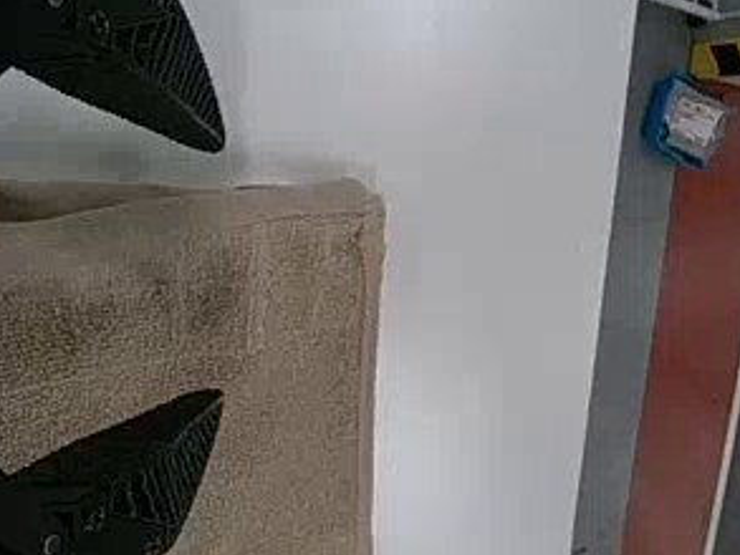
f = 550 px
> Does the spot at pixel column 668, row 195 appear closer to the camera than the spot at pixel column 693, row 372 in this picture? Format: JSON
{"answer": true}
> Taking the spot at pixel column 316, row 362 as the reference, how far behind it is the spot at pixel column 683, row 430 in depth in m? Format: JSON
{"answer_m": 2.00}
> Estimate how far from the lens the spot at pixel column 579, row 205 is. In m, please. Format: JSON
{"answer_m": 0.33}
